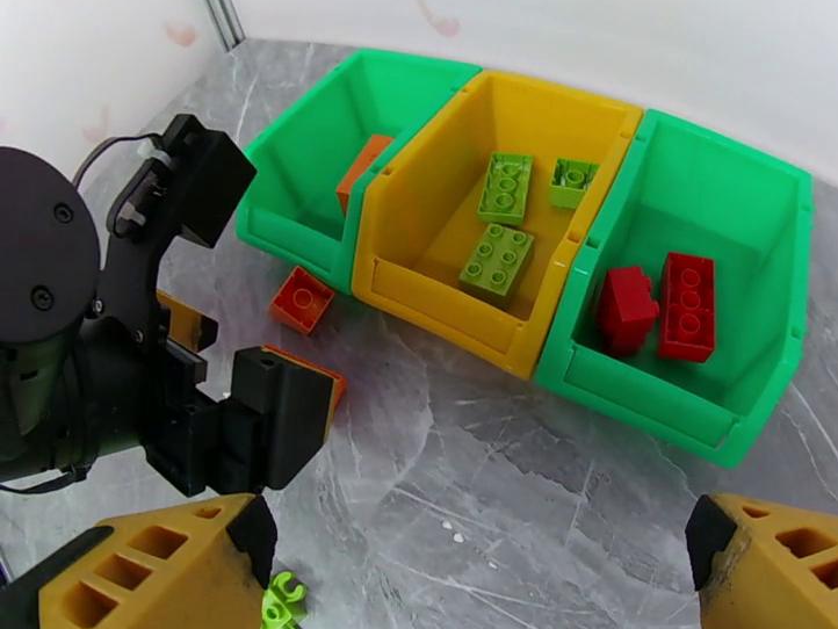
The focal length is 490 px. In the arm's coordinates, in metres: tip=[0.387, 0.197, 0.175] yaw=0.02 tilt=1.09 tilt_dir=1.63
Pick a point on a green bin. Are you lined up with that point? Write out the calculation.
Green bin: pixel (696, 316)
Where the gripper would land if lowered straight down: (507, 562)
Gap right in the picture ≈ 0.119 m
Gap up in the picture ≈ 0.129 m
Picture right, in the arm's axes = (cos(yaw), sin(yaw)) = (cos(0.02), sin(0.02)) = (1.000, 0.020)
Picture up, in the arm's axes = (-sin(yaw), cos(yaw)) = (-0.020, 1.000)
Move = gap right · picture right + gap up · picture up = 0.119 · (1.000, 0.020) + 0.129 · (-0.020, 1.000) = (0.116, 0.131) m
Goal = tip + move = (0.387, 0.197) + (0.116, 0.131) = (0.503, 0.328) m
Distance to move = √(0.116² + 0.131²) = 0.175 m
Lined up (within 0.02 m)? 0.175 ≥ 0.02, so no
